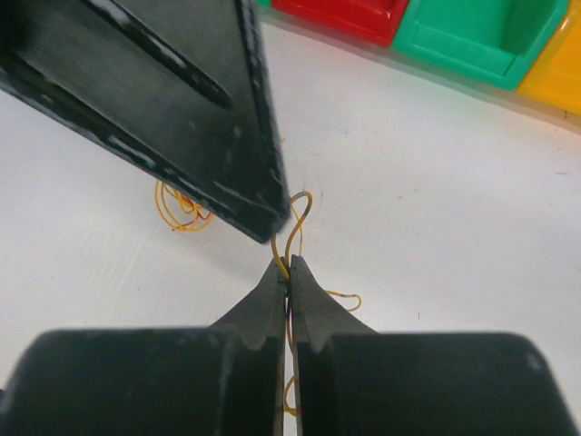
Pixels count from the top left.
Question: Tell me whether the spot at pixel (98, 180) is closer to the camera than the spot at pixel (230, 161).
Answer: No.

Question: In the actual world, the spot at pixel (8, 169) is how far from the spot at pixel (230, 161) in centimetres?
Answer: Around 31.4 cm.

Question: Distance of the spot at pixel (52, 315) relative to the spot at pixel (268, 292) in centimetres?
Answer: Around 25.1 cm.

